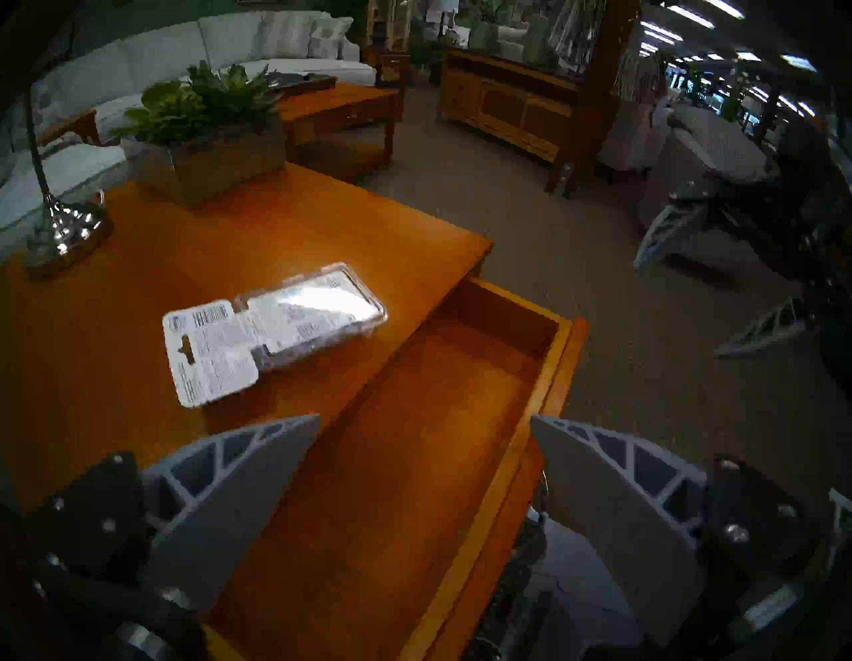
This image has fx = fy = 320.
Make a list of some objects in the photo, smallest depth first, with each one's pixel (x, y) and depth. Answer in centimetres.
- clear plastic package: [216, 349], 23.3 cm
- wooden coffee table: [392, 537], 27.8 cm
- green potted plant: [188, 142], 37.3 cm
- wooden coffee table: [314, 122], 136.2 cm
- black tray: [282, 85], 143.5 cm
- throw pillow: [283, 34], 216.1 cm
- white sofa: [635, 141], 218.6 cm
- wooden cabinet: [530, 109], 229.2 cm
- throw pillow: [327, 36], 231.0 cm
- green potted plant: [483, 35], 240.0 cm
- wooden side table: [392, 68], 254.5 cm

